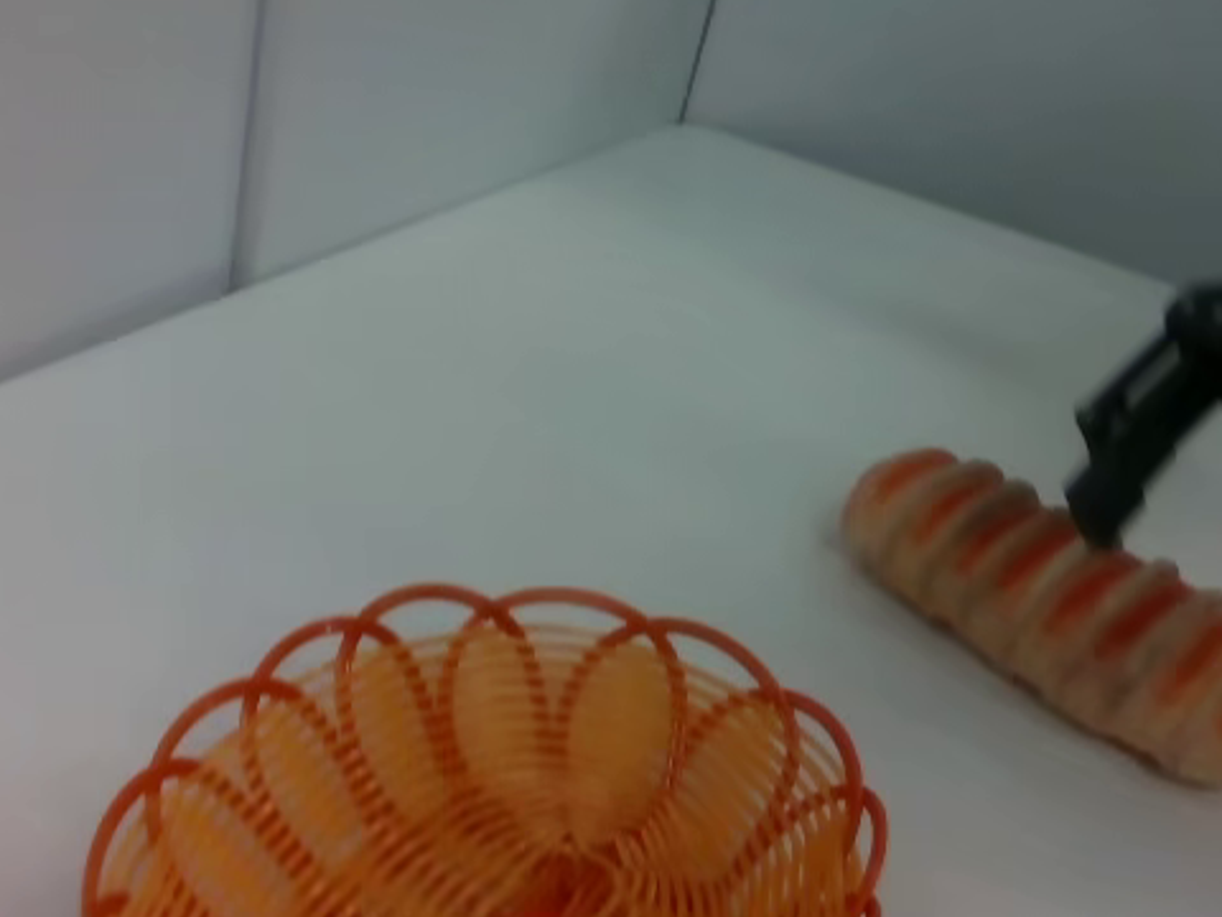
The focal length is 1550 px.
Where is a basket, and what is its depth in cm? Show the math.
Pixel: (490, 813)
Edge pixels: (123, 789), (871, 789)
Apparent size = 871 − 123 = 748 px
Real size ≈ 15.2 cm
Distance from the camera = focal length × real size / apparent size = 1550 × 15.2 / 748 = 31.5 cm
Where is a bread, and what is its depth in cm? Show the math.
Pixel: (1085, 610)
Edge pixels: (1034, 695), (1115, 548)
Apparent size = √((1115 − 1034)² + (695 − 548)²) = 168 px
Real size ≈ 4.7 cm
Distance from the camera = focal length × real size / apparent size = 1550 × 4.7 / 168 = 43.4 cm
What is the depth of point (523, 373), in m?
0.56
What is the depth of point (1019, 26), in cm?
80.5
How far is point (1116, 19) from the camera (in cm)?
78.3
